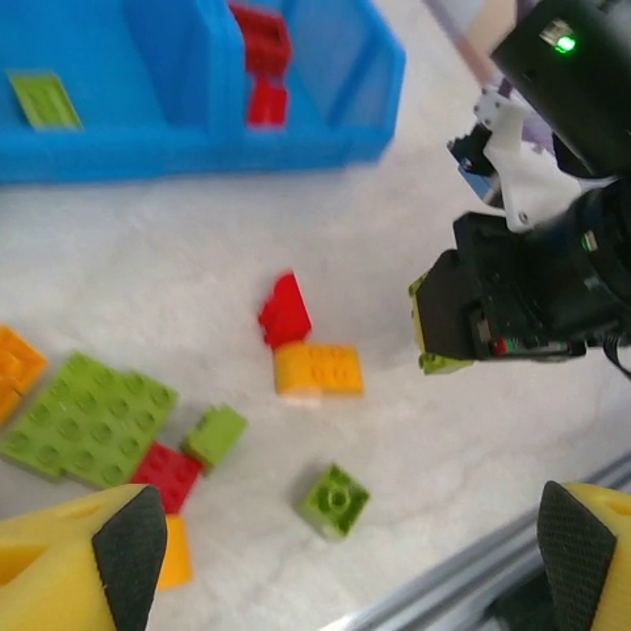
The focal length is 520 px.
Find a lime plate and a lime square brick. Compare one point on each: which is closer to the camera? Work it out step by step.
Lime plate: at (86, 414), depth ≈ 27.3 cm
Lime square brick: at (333, 501), depth ≈ 31.1 cm
Compare the depths: 27.3 < 31.1
Answer: lime plate
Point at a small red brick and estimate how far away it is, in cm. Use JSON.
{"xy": [163, 473], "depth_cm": 27.6}
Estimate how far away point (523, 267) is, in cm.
23.6
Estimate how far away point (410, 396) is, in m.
0.389
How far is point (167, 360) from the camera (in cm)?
32.6
